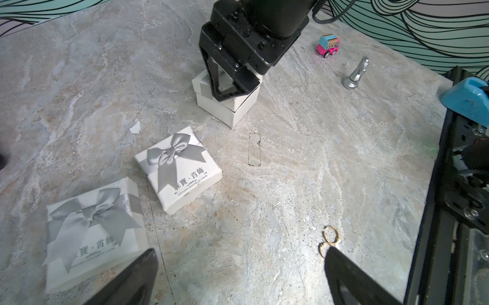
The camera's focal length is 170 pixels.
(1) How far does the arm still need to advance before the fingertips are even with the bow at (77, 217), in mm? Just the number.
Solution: 56
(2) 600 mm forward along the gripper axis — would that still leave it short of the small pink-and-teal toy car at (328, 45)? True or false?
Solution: false
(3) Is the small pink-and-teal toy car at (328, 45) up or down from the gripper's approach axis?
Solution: up
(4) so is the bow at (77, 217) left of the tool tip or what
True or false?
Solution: true
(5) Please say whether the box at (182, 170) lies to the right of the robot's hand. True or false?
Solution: false
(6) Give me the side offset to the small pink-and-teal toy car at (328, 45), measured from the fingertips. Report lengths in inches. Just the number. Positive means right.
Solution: +7.3
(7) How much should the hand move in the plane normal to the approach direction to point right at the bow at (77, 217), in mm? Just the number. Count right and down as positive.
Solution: -154, +33
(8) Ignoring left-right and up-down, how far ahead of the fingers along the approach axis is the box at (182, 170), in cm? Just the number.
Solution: 10.5
